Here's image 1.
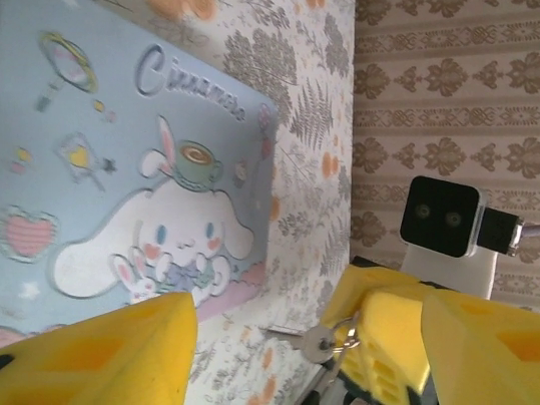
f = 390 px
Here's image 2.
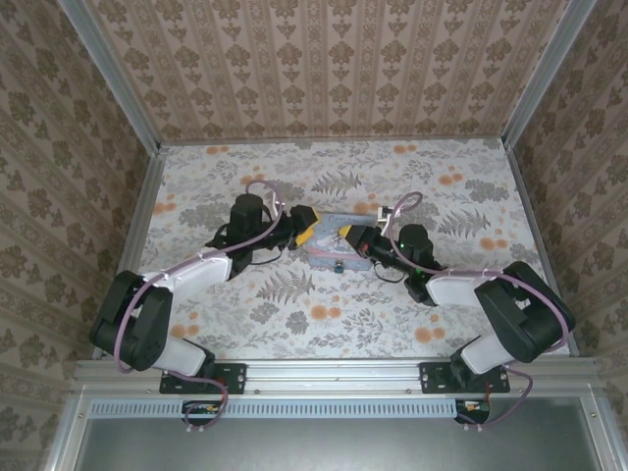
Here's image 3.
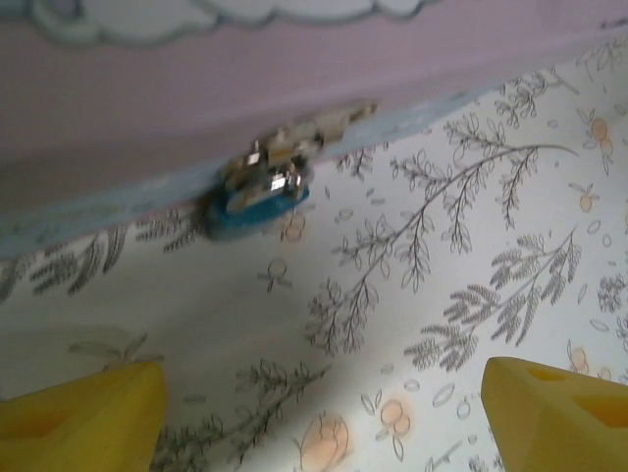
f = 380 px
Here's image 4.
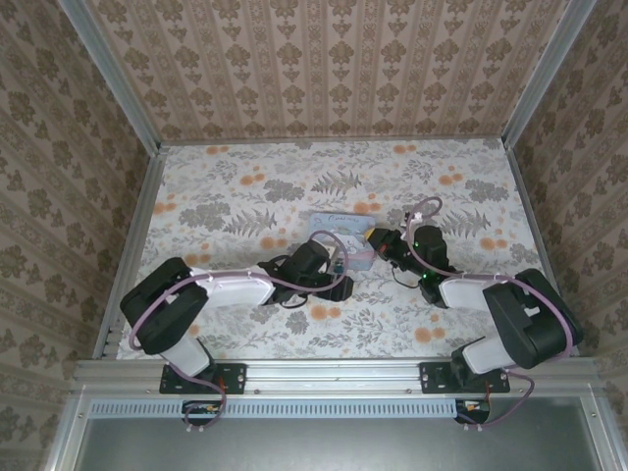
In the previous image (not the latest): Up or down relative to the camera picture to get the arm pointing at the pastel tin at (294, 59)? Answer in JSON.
{"result": "up"}
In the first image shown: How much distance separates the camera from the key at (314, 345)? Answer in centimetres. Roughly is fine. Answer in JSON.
{"result_cm": 16}
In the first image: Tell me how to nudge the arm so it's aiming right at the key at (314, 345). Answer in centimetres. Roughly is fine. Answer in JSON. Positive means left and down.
{"left_cm": 0, "down_cm": 6}
